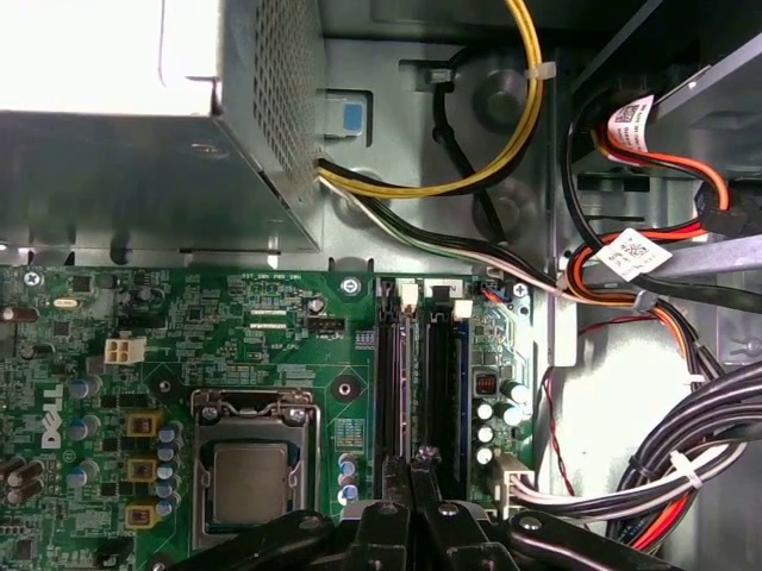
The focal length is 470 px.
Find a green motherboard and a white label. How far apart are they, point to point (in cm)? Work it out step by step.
Green motherboard: pixel (183, 405), depth ≈ 19.6 cm
White label: pixel (634, 256), depth ≈ 13.1 cm
Offset across the image ≈ 16.3 cm
Depth offset = 19.6 − 13.1 = 6.5 cm
Straight-line distance = √(offset across the image² + depth offset²) = √(16.3² + 6.5²) = 17.5 cm
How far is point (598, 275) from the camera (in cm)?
17.6
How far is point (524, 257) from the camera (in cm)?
21.4
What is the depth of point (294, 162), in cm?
12.8
